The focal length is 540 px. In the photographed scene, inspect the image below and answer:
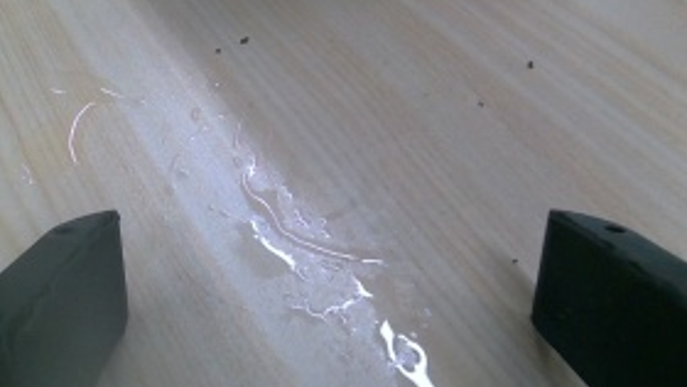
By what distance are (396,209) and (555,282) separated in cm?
3.8

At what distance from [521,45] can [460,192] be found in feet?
0.164

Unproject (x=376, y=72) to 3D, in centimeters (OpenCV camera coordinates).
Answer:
(0.8, -3.0, 13.6)

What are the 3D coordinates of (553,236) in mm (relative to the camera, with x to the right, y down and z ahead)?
(33, 7, 89)

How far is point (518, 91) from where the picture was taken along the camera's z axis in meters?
0.137

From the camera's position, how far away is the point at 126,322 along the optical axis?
99 mm

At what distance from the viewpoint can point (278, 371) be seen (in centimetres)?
9.7

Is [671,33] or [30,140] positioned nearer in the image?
[30,140]

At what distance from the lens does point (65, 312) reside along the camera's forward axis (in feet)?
0.212

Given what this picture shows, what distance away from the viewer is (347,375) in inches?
3.84

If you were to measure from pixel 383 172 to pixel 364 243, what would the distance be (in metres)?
0.018

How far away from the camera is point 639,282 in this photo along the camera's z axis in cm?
7.3

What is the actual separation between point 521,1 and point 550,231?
8.9cm

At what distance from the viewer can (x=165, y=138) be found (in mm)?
121

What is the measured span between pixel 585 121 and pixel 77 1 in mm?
136

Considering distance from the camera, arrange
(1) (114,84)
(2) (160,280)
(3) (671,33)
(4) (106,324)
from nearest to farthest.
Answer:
1. (4) (106,324)
2. (2) (160,280)
3. (1) (114,84)
4. (3) (671,33)

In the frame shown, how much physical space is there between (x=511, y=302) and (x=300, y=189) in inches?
1.91

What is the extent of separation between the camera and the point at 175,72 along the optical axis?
0.131m

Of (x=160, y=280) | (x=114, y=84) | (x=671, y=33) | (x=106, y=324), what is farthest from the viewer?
(x=671, y=33)

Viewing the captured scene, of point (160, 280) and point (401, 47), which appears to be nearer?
point (160, 280)

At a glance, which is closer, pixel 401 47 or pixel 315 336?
pixel 315 336

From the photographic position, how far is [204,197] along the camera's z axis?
114 millimetres

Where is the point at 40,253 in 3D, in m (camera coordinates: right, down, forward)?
(-0.041, 0.008, 0.068)
